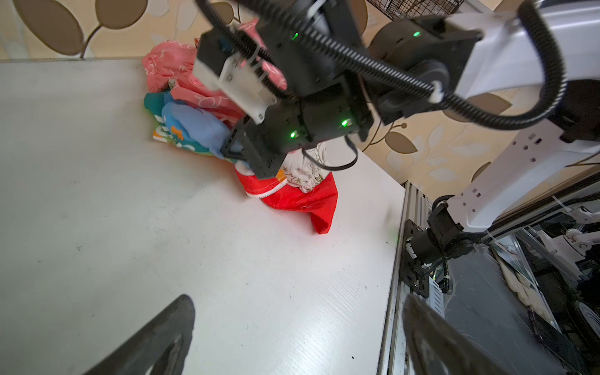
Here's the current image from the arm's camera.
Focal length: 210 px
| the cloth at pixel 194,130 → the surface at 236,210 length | 13 cm |
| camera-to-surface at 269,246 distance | 33 cm |
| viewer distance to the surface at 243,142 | 24 cm |
